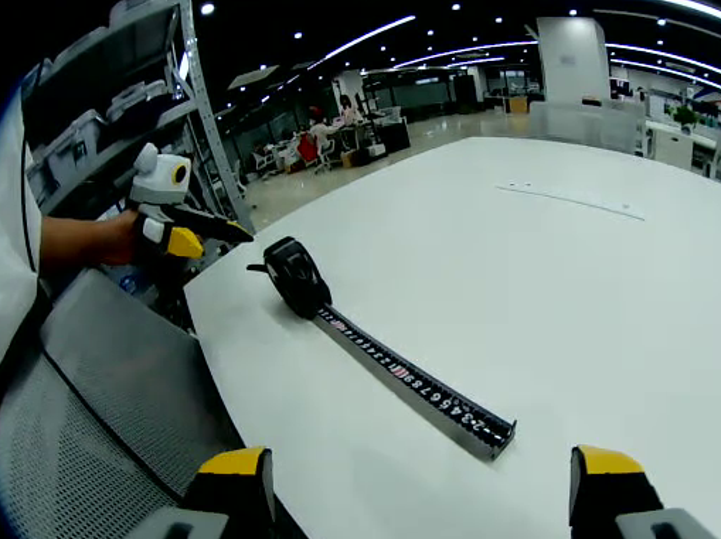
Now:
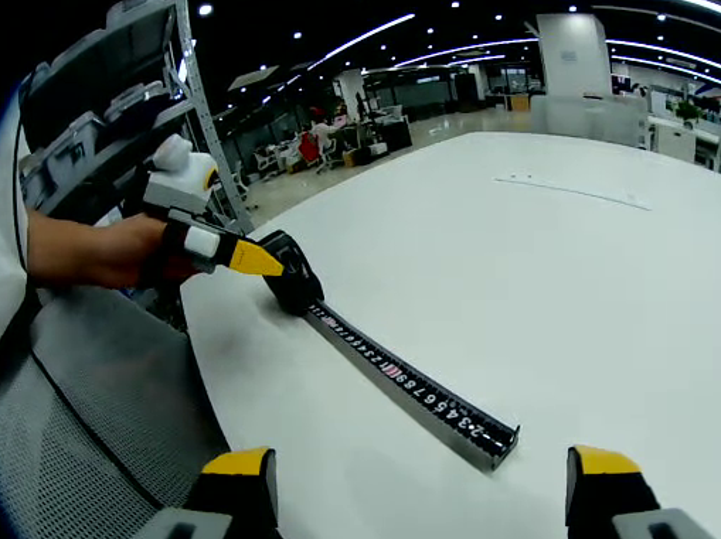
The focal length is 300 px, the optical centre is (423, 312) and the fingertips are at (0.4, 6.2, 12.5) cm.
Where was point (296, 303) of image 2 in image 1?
[305, 307]
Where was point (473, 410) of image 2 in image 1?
[475, 407]
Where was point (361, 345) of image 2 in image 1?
[370, 348]
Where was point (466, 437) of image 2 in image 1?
[469, 431]
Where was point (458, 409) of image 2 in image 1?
[461, 406]
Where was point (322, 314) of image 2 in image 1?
[331, 318]
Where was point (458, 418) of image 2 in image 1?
[461, 414]
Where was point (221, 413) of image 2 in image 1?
[233, 410]
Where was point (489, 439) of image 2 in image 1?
[489, 433]
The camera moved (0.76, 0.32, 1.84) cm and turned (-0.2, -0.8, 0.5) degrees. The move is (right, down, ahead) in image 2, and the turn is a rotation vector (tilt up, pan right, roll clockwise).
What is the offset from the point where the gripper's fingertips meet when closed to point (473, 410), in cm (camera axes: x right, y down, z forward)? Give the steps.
Match in image 1: (475, 407)
Lens distortion: small
Without the rotation = (475, 407) rotated by (0.2, 0.8, -0.5) degrees = (480, 406)
Disparity in x = 480 − 473 = 7 px, too small to triangulate
Estimated depth ≈ 17.8 cm
Right of the camera ≈ 3.1 cm
Down from the camera ≈ 6.2 cm
From the fingertips = (right, down, depth) − fingertips = (3.1, 6.2, 17.8) − (0.4, 6.2, 12.5) = (2.7, 0.0, 5.3) cm
Is that point where the fingertips would close? no
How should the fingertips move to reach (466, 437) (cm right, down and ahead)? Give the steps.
Match in image 1: (469, 431)
Lens distortion: small
Without the rotation = (469, 431) rotated by (0.2, 0.8, -0.5) degrees = (474, 430)
Disparity in x = 474 − 466 = 8 px, too small to triangulate
Estimated depth ≈ 16.4 cm
Right of the camera ≈ 2.5 cm
Down from the camera ≈ 7.4 cm
From the fingertips = (right, down, depth) − fingertips = (2.5, 7.4, 16.4) − (0.4, 6.2, 12.5) = (2.1, 1.2, 3.9) cm
Is that point where the fingertips would close? no
